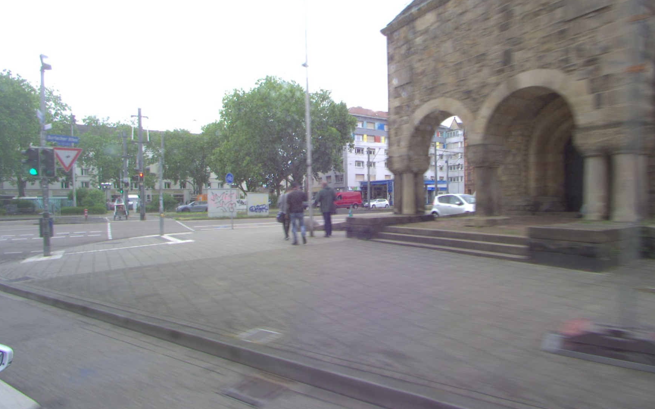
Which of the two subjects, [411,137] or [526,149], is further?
[526,149]

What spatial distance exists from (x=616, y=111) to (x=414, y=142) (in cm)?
559

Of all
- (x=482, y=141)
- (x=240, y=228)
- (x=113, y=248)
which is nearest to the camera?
(x=482, y=141)

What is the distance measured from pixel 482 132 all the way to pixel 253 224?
56.2 feet

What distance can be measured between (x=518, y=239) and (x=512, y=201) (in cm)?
765

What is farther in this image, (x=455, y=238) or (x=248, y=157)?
(x=248, y=157)

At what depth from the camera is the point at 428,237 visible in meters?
9.33

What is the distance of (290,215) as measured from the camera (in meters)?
10.6

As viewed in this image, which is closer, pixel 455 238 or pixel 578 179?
pixel 455 238

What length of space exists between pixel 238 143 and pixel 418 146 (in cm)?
4937

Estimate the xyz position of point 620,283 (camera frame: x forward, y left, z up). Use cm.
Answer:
(524, -426, -110)

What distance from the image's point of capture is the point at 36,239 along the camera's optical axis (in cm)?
1600

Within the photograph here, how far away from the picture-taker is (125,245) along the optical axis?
13.6 m

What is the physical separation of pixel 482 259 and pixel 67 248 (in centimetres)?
1373

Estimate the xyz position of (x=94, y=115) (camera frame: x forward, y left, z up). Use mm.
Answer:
(74834, 45702, 16706)

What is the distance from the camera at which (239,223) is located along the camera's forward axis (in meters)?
24.5

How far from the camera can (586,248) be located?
587 centimetres

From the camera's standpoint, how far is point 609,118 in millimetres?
7023

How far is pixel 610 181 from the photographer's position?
290 inches

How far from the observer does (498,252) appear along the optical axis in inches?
298

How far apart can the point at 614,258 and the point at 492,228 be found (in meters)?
3.38

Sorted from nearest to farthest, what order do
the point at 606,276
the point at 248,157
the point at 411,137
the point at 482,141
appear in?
1. the point at 606,276
2. the point at 482,141
3. the point at 411,137
4. the point at 248,157

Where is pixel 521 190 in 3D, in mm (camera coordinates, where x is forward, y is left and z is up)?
(14119, -7512, 518)
